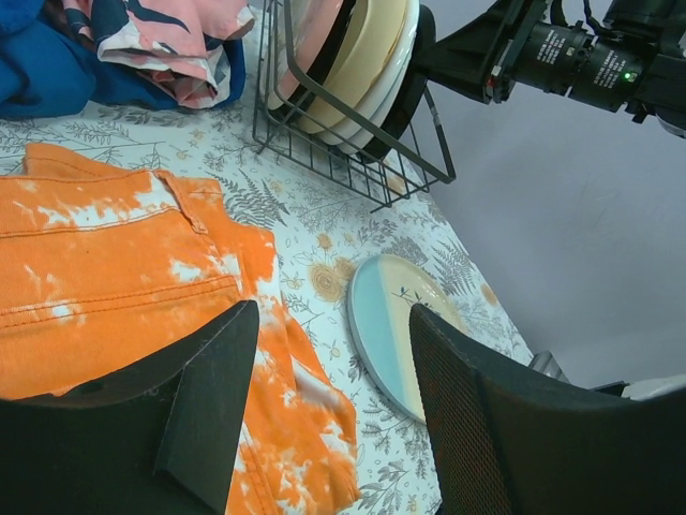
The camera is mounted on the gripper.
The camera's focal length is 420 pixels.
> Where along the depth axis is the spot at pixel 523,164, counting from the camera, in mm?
Close to 682 mm.
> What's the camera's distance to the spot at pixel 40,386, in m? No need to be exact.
It's about 0.20 m away.
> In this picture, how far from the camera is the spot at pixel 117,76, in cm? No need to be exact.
Roughly 34 cm from the viewpoint.
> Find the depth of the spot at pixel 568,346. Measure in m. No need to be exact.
0.69 m or so.
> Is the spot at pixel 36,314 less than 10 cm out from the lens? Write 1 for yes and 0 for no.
0
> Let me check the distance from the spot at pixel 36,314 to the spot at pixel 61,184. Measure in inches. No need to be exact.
~4 in
